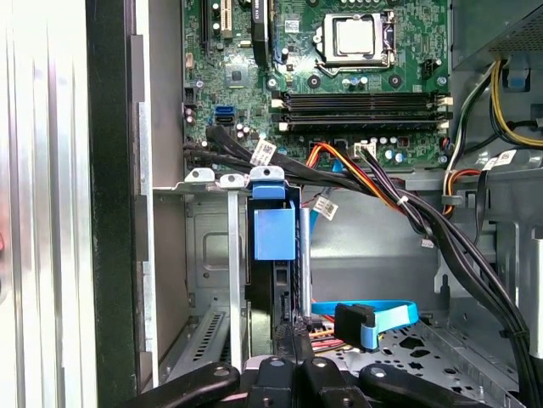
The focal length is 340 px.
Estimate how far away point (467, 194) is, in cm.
28.4
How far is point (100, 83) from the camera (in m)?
0.153
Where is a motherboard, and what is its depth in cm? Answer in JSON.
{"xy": [294, 74], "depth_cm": 30.9}
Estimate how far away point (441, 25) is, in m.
0.309
